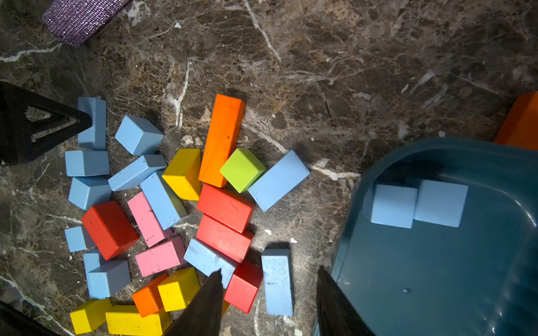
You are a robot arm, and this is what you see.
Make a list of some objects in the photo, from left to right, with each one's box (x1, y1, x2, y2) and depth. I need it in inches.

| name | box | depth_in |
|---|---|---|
| purple glittery fabric | [43, 0, 129, 47] | 8.6 |
| light blue block | [68, 176, 112, 210] | 9.0 |
| yellow block | [70, 298, 112, 334] | 9.8 |
| red block | [81, 201, 139, 260] | 9.0 |
| yellow block | [106, 305, 170, 336] | 9.8 |
| light blue block | [108, 154, 167, 191] | 8.4 |
| light blue block | [115, 116, 164, 155] | 8.1 |
| pink block | [127, 192, 173, 247] | 9.0 |
| pink block | [135, 237, 185, 277] | 8.9 |
| light blue block | [140, 171, 188, 230] | 8.6 |
| yellow block | [158, 267, 200, 312] | 8.2 |
| yellow block | [162, 148, 201, 201] | 7.8 |
| light blue block | [184, 238, 238, 289] | 8.3 |
| red block | [197, 184, 255, 233] | 8.0 |
| orange block | [198, 94, 245, 187] | 7.7 |
| green block | [220, 148, 266, 193] | 7.1 |
| red block | [224, 261, 263, 314] | 7.5 |
| light blue block | [248, 151, 310, 212] | 7.3 |
| light blue block | [261, 249, 293, 316] | 7.6 |

